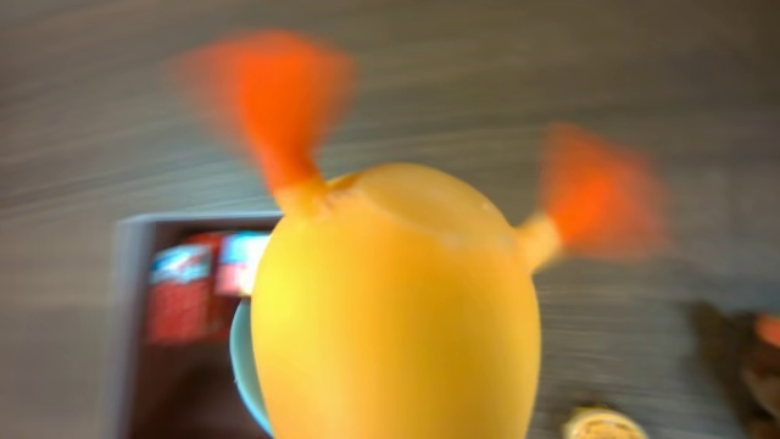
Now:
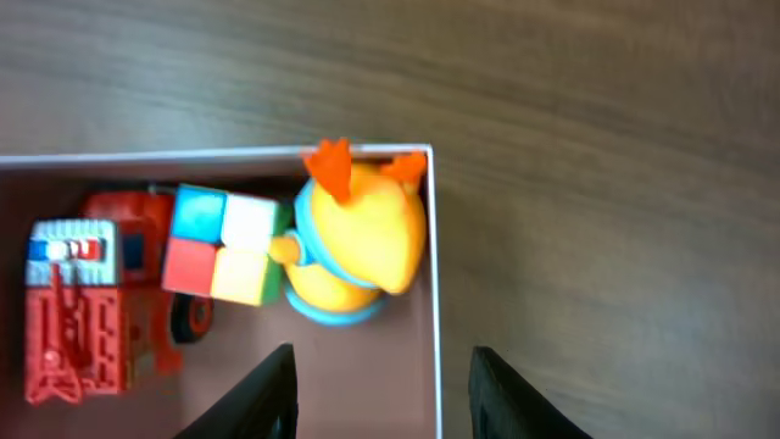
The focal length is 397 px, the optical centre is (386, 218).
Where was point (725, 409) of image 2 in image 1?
[634, 280]
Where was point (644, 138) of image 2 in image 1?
[512, 124]
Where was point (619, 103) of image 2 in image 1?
[489, 109]
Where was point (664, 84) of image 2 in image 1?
[513, 88]
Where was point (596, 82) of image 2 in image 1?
[470, 102]
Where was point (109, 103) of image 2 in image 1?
[199, 215]
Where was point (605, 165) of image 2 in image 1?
[493, 149]
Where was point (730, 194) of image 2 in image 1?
[582, 138]
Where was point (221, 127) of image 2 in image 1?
[262, 207]
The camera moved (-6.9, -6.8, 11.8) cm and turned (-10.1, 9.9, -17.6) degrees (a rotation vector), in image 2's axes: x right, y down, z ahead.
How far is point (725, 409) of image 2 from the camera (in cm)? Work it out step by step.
In image 1: (634, 280)
Lens distortion: small
Without the rotation = (634, 280) rotated by (10.1, -9.9, 17.6) degrees = (527, 263)
Parallax in x = 527 - 725 = -198 px
Pixels from centre = 527 - 386 = 141 px
Depth = (focal length * move right - pixels from centre * move ahead) / parallax = (397 * (-6.9) - 141 * 11.8) / (-198) = (-2739.3 - 1663.8) / (-198) = -4403.1 / (-198) = 22.2 cm
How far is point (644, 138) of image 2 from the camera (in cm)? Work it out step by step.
In image 1: (512, 124)
Lens distortion: small
Without the rotation = (512, 124) rotated by (10.1, -9.9, 17.6) degrees = (478, 87)
Parallax in x = 478 - 644 = -166 px
Pixels from centre = 478 - 386 = 92 px
Depth = (focal length * move right - pixels from centre * move ahead) / parallax = (397 * (-6.9) - 92 * 11.8) / (-166) = (-2739.3 - 1085.6) / (-166) = -3824.9 / (-166) = 23.0 cm
